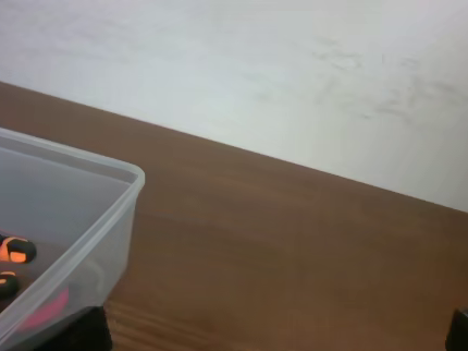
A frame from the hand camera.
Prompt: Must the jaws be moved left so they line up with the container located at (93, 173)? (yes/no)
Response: yes

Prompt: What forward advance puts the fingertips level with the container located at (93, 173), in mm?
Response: The container located at (93, 173): 192 mm.

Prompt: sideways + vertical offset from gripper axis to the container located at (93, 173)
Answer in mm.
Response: Shift 148 mm left and 31 mm down.

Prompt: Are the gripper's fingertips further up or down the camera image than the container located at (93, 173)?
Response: In the camera image, the gripper's fingertips appear further down.

